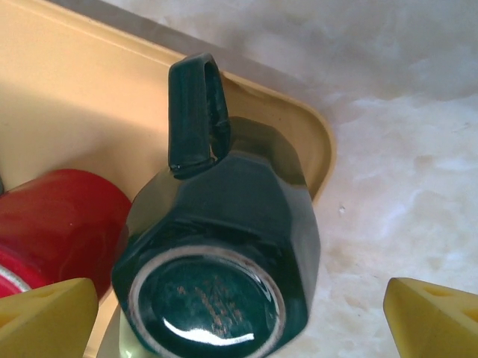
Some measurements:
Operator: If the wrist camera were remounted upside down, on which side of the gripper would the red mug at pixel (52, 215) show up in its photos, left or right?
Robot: Right.
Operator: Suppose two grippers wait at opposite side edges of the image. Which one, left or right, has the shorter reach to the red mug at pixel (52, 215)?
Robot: Left.
